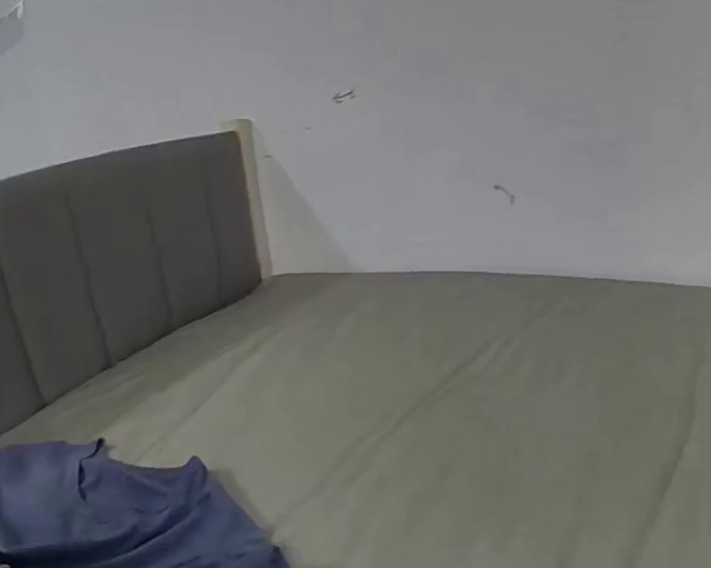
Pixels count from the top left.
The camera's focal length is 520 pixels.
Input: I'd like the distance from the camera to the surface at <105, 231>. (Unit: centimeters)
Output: Its depth is about 84.6 centimeters.
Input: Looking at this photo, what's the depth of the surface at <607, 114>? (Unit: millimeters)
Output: Depth: 840 millimeters.
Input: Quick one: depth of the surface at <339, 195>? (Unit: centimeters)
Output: Somewhere near 115.5 centimeters.
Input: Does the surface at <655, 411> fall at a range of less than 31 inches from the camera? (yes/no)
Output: yes
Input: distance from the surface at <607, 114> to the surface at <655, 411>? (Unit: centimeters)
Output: roughly 60.4 centimeters
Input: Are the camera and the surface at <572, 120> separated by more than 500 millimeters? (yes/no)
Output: yes
